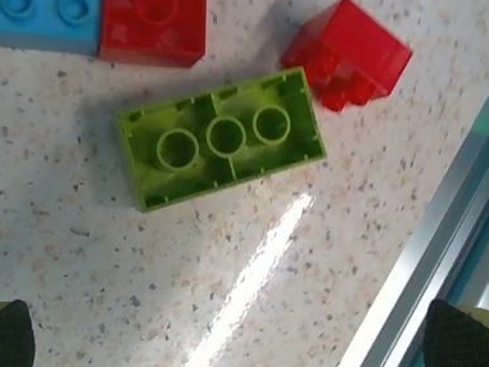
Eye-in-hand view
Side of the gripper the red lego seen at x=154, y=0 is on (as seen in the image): left
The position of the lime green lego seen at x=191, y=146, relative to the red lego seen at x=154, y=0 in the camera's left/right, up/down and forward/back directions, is 1.1 centimetres right, 4.5 centimetres down and 0.2 centimetres forward.
